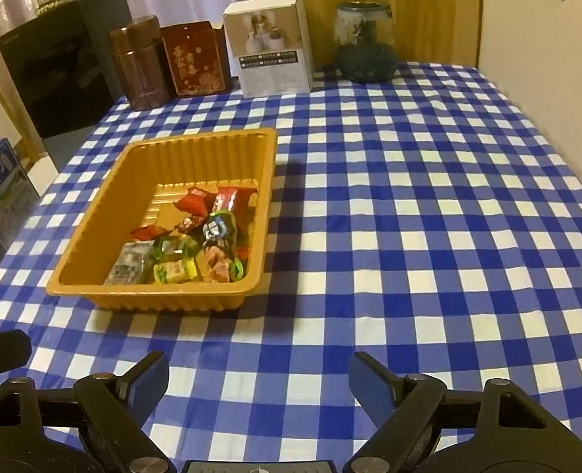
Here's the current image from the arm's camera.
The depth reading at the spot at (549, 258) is 35 centimetres.
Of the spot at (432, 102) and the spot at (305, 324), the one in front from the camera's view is the spot at (305, 324).
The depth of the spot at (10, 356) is 13 centimetres.
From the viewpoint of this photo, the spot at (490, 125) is 55 centimetres away.
